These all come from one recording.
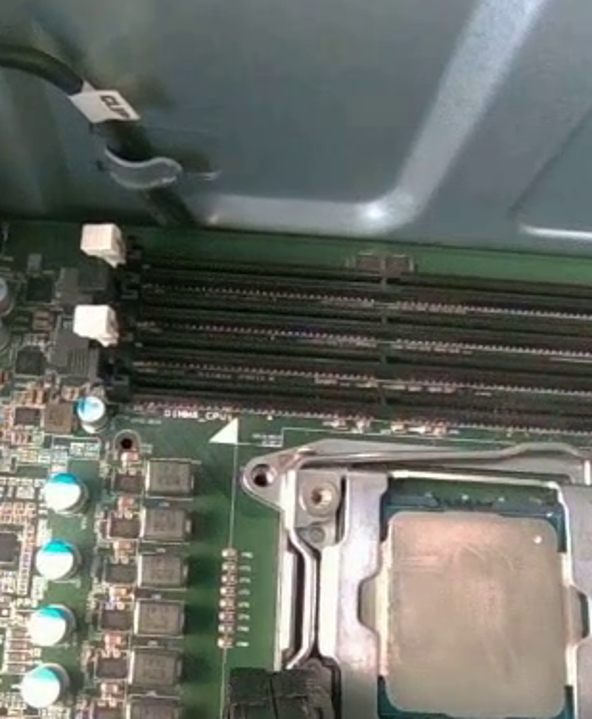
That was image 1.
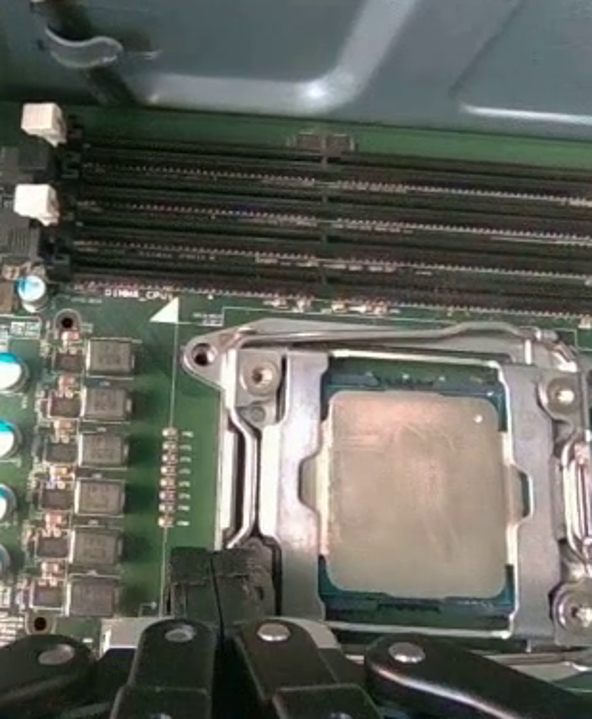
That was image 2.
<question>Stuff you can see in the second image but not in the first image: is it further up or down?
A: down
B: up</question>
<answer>A</answer>
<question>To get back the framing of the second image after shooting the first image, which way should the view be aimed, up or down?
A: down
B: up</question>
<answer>A</answer>
